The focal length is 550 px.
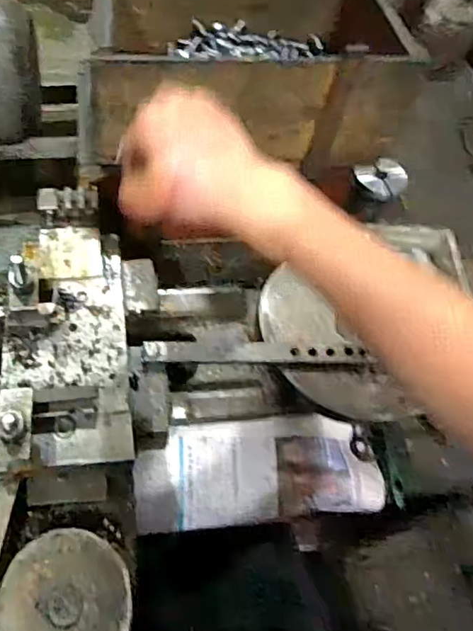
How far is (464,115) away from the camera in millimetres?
2032

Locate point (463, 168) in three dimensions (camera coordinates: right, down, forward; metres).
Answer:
(0.799, -0.553, 2.103)

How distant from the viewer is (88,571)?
442 mm

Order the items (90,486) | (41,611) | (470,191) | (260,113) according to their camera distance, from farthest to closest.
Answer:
(470,191)
(260,113)
(90,486)
(41,611)

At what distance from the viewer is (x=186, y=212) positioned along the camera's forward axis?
1.122ft

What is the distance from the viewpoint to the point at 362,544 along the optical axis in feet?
4.638

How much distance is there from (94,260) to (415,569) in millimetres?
1110

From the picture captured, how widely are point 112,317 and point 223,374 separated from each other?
0.155 metres

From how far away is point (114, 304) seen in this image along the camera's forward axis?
0.521 metres

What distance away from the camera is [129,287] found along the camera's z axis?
596mm

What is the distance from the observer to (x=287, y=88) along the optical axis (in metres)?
0.585

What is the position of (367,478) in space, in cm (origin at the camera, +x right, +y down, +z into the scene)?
(13.8, 17.5, 69.3)

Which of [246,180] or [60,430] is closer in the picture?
[246,180]

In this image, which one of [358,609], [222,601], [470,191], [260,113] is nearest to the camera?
[260,113]

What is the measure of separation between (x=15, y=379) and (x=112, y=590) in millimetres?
181

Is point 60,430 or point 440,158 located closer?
point 60,430

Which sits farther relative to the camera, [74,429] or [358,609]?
[358,609]

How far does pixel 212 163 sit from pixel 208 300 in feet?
1.019

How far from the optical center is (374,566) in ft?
4.591

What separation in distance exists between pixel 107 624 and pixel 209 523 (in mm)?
224

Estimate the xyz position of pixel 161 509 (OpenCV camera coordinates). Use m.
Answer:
(-0.088, 0.206, 0.631)

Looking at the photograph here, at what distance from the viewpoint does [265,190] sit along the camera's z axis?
346 millimetres

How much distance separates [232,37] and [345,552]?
117.1 cm
